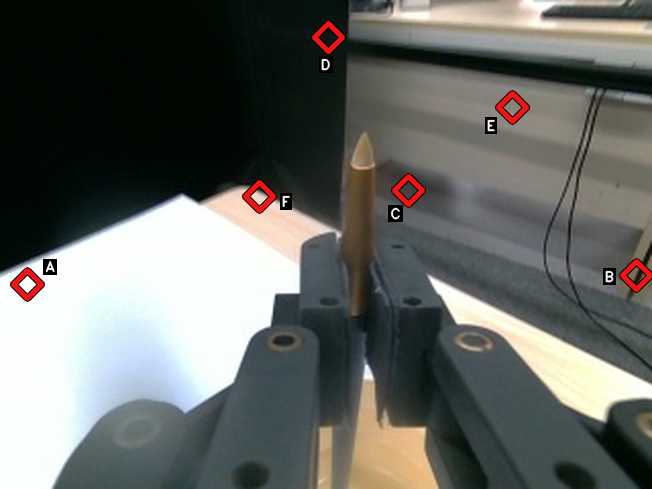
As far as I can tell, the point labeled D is 1.23 metres from the camera.
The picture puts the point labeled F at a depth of 0.66 metres.
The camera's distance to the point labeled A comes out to 0.47 metres.
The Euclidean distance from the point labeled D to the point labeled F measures 0.76 metres.
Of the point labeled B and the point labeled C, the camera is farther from the point labeled C.
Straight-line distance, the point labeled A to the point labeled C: 1.78 metres.
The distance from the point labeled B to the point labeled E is 0.64 metres.
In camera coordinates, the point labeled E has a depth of 1.35 metres.
